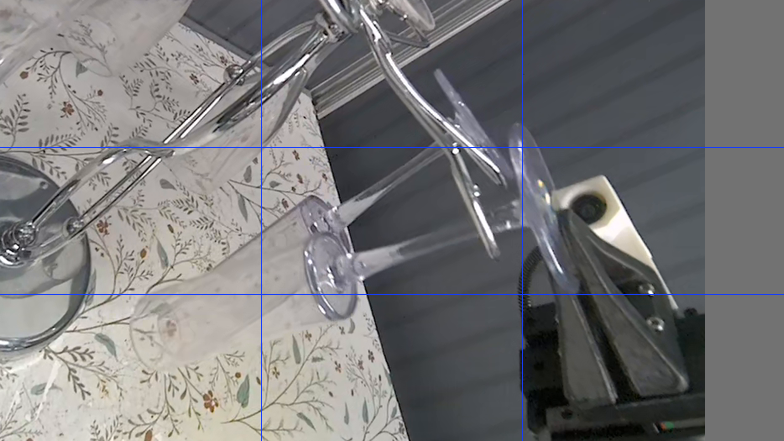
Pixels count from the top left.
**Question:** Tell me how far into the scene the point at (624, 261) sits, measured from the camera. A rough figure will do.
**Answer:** I'd say 298mm.

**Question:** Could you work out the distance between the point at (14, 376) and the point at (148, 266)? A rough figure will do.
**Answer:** I get 161mm.

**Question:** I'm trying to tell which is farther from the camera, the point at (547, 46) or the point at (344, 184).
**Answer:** The point at (344, 184), by depth.

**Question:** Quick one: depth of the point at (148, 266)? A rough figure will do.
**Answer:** Close to 521mm.

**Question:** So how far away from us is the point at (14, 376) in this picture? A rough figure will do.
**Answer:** About 378mm.

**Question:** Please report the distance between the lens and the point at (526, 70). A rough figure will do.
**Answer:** I'd say 889mm.

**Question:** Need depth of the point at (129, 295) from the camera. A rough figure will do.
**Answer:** The point at (129, 295) sits about 492mm away.

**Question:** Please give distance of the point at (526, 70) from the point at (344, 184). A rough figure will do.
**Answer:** ~344mm

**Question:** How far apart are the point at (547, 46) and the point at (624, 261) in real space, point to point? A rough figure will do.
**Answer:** The distance is about 657mm.

